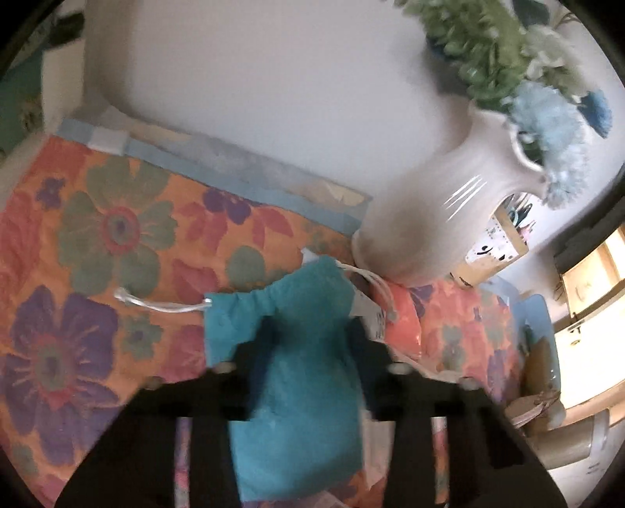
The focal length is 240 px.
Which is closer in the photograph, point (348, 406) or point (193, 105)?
point (348, 406)

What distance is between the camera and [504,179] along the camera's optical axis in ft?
0.372

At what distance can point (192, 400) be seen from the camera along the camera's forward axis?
61 millimetres

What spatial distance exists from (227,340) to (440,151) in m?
0.272

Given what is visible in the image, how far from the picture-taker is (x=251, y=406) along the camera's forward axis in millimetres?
69

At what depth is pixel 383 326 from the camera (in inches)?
5.98

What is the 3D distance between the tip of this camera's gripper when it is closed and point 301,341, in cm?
1.4

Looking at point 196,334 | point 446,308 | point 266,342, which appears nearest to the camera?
point 266,342

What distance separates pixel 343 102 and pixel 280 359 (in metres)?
0.216

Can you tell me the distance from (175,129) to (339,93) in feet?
0.556

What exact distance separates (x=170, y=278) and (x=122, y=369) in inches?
2.54

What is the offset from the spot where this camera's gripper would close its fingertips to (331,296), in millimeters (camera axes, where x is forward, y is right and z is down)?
(2, 12, -15)

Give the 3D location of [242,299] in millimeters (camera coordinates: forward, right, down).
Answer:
(139, -40, 23)

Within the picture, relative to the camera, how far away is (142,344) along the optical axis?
0.105 m

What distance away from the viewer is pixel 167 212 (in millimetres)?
146

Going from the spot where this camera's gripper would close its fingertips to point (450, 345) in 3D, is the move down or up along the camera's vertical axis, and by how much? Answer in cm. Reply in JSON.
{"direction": "down", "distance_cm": 6.1}

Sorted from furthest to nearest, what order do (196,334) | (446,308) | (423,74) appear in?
(446,308) > (423,74) > (196,334)

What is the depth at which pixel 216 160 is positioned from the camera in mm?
195

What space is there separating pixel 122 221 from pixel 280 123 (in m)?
0.169

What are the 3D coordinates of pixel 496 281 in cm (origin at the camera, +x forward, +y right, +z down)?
(41.1, 41.1, 4.4)

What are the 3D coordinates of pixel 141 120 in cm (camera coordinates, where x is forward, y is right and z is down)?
(16.8, -17.1, -14.3)

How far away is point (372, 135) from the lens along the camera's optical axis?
21.5 cm

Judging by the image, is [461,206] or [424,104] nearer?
[461,206]

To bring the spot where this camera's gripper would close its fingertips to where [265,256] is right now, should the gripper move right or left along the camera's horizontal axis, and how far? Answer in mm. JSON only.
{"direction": "left", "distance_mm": 32}

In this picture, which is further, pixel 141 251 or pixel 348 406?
pixel 141 251

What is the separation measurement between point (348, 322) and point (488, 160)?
5.39 inches

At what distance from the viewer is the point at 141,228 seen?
0.132m
